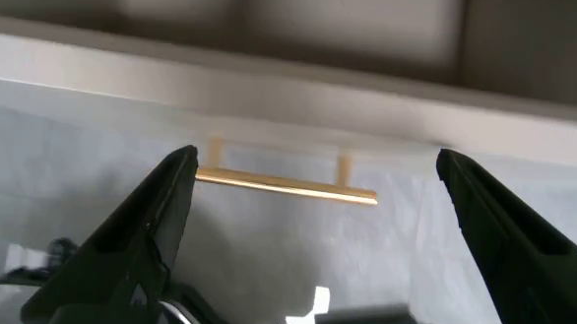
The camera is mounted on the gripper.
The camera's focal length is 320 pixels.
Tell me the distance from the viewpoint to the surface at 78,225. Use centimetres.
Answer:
Approx. 63.9 cm
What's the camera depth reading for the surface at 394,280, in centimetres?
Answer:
Approx. 65.0 cm
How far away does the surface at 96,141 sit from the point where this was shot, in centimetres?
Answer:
Approx. 64.8 cm
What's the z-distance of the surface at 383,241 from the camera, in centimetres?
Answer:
Approx. 65.5 cm
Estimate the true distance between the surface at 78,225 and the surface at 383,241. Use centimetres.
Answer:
Approx. 61.0 cm
